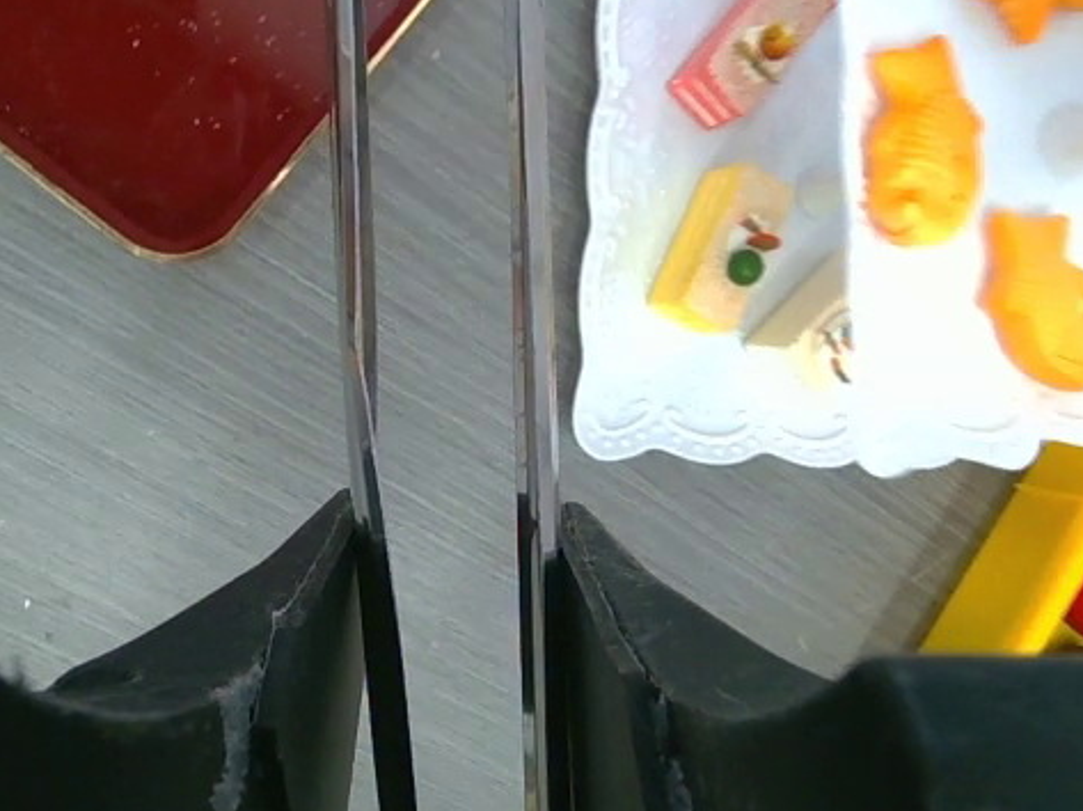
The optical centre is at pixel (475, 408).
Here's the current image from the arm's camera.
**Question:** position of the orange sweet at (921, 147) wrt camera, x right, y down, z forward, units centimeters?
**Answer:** 12.5, -7.3, 25.0

